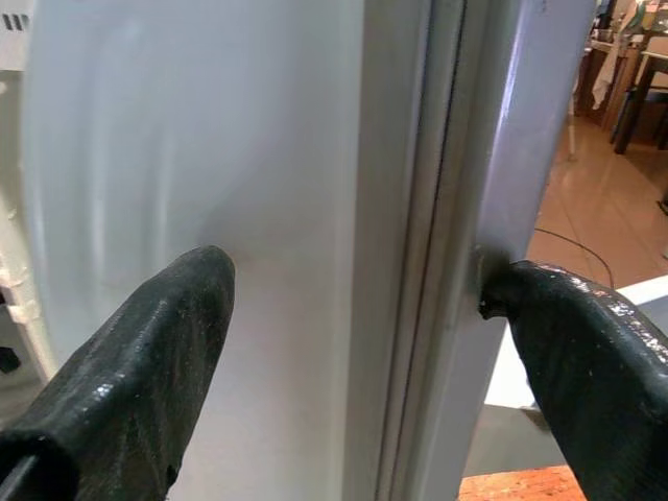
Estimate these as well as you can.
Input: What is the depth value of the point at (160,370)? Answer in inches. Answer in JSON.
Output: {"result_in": 2.5}
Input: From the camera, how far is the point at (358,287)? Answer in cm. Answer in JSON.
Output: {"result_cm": 11.1}
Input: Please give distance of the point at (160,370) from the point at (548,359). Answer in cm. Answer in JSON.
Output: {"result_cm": 6.9}
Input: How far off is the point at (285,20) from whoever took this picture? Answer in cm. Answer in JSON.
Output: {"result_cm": 9.1}
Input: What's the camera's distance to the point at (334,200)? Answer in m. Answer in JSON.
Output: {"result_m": 0.105}
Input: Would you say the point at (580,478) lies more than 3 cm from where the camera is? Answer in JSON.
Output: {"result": true}
